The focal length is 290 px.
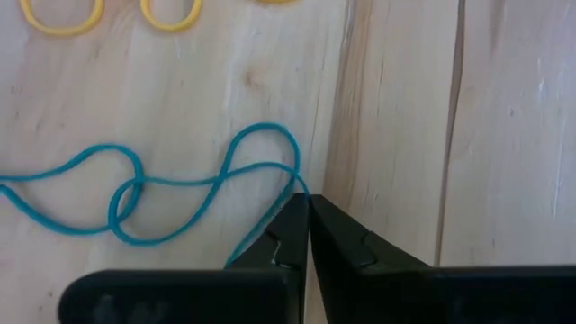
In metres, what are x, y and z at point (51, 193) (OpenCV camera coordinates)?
(-0.094, 0.013, 0.116)

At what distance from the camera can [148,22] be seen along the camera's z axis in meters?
0.12

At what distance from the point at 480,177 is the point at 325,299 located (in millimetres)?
72

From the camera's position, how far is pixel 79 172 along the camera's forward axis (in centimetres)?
11.6

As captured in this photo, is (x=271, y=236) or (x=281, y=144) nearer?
(x=271, y=236)

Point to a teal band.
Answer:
(180, 184)

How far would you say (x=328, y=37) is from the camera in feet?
0.38

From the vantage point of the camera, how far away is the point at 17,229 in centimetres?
11.6

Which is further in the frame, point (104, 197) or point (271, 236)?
point (104, 197)

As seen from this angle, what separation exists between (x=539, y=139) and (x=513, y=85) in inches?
0.88

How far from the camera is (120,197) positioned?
114 millimetres

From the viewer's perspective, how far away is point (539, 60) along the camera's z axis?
10.9 centimetres

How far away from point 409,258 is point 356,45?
0.08m

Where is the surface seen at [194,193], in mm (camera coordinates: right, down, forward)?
(-35, 13, 113)

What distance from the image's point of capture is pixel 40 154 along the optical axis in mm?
118

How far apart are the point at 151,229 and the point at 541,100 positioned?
15.5 cm

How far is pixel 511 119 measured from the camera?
10.8cm
